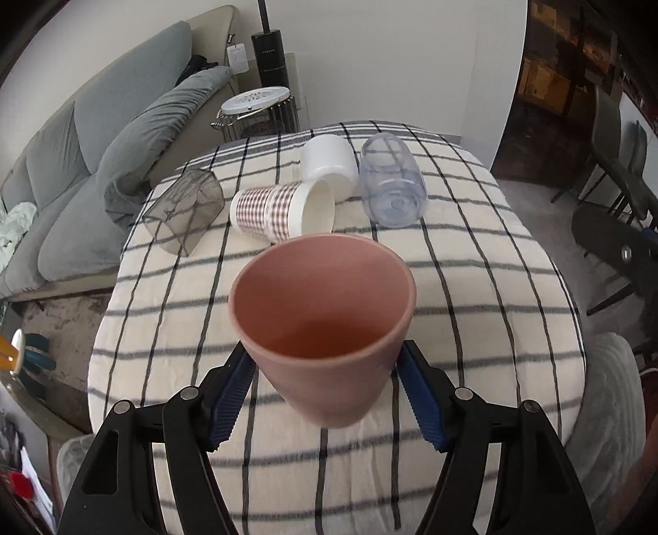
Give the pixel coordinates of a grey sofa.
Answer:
(82, 164)

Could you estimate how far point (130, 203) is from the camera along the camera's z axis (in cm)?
37.3

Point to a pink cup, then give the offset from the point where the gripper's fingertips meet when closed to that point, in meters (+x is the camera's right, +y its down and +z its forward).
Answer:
(325, 324), offset (0.000, -0.010, 0.007)

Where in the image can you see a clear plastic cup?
(390, 181)

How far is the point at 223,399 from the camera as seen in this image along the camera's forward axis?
0.073 m

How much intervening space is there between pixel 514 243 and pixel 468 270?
0.094 metres

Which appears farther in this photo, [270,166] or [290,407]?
[270,166]

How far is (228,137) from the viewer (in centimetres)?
53.4

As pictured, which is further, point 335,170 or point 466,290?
point 335,170

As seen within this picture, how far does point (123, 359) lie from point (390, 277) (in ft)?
0.923

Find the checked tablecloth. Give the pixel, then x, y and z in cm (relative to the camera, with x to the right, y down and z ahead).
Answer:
(472,329), at (13.3, 4.5, 19.9)

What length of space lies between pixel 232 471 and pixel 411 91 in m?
1.498

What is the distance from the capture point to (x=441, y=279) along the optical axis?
229 mm

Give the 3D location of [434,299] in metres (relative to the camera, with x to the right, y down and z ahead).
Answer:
(0.101, 0.018, 0.219)

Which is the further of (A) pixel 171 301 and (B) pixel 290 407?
(A) pixel 171 301

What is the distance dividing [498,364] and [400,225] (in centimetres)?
17.4

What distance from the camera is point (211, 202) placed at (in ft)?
0.919

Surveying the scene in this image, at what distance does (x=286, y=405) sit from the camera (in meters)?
0.178

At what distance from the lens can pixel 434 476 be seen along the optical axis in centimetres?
13.6

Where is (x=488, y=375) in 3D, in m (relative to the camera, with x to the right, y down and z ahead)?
(0.140, 0.083, 0.175)

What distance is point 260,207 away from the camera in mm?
226

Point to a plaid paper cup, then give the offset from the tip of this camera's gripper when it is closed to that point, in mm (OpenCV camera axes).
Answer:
(283, 211), offset (-37, -94, 83)

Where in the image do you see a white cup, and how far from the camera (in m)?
(329, 162), 0.252 m
